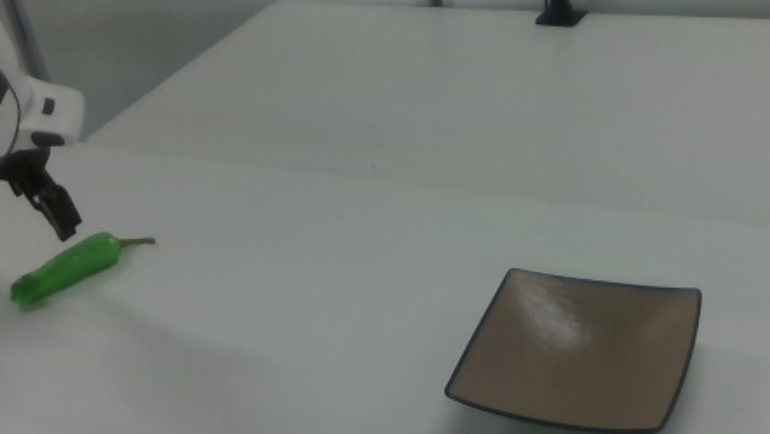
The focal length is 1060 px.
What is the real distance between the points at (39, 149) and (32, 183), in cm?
4.6
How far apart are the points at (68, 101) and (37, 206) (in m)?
0.151
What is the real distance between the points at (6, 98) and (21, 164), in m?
0.156
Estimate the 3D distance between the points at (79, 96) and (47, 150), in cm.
8.4
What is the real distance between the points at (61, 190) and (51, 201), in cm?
1.7
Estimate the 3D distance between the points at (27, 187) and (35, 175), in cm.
3.6
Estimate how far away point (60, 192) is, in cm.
118.8
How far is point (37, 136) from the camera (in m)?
1.114
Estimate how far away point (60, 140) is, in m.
1.122
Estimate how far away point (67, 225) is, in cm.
122.0
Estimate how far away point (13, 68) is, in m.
1.062
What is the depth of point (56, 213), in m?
1.197
